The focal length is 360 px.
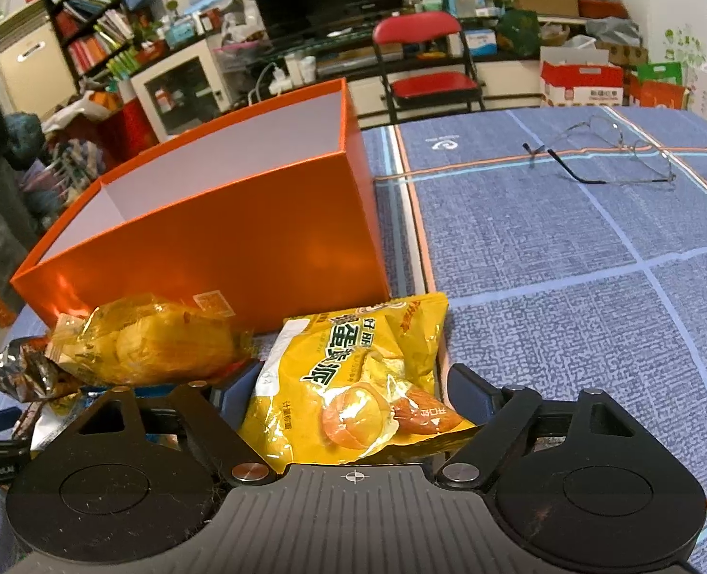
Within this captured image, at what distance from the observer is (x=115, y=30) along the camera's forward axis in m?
1.239

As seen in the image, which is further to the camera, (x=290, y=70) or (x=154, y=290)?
(x=290, y=70)

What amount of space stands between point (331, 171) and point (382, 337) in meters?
0.075

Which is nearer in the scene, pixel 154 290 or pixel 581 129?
pixel 154 290

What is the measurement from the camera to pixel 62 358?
0.133 m

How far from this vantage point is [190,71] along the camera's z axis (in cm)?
132.9

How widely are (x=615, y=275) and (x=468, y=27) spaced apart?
136.8 cm

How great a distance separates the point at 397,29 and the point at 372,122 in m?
0.432

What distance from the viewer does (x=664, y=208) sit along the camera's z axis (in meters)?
0.202

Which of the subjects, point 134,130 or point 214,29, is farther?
point 134,130

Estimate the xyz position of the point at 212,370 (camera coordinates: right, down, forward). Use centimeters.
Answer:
(-7.4, 4.4, 17.6)

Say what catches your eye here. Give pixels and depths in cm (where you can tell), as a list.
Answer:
- yellow egg-yolk-pie bag (362, 377)
- clear yellow pack (146, 339)
- red chair (429, 75): 105.7 cm

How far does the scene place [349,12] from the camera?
1.263m

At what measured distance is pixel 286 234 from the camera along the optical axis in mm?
168

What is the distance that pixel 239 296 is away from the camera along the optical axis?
19.3cm

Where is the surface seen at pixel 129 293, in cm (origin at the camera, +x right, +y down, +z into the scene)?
(-13.9, 0.4, 19.1)

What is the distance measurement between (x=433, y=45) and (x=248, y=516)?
1587 mm

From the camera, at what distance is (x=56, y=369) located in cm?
15.0
